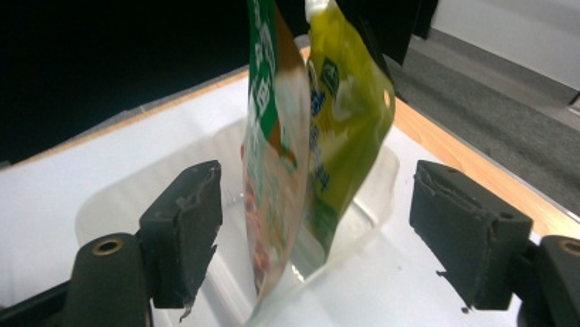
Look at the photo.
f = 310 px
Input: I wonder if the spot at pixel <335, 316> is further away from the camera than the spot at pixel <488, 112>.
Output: No
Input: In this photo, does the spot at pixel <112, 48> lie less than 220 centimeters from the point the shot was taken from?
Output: Yes
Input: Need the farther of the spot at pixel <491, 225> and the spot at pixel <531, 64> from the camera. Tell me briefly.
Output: My answer is the spot at pixel <531, 64>.
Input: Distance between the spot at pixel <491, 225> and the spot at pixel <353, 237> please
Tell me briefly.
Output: It's about 24.8 centimeters.
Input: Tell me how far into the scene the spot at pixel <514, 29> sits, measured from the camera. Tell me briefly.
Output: I'd say 133.4 centimeters.
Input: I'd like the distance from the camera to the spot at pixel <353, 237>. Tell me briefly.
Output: I'd estimate 30.6 centimeters.
